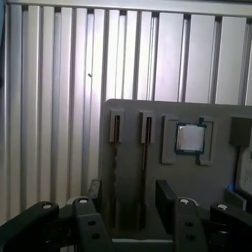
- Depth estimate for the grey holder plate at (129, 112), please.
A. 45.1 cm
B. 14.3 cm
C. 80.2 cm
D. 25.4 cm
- D
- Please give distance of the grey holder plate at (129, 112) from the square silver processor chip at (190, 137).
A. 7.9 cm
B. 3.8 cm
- A
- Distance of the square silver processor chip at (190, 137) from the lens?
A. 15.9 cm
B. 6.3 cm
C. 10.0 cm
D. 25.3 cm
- D
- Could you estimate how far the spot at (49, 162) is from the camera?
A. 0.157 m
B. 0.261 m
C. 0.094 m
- B
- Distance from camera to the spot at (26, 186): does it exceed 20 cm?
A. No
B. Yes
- B
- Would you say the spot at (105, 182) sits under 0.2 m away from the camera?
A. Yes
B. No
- B
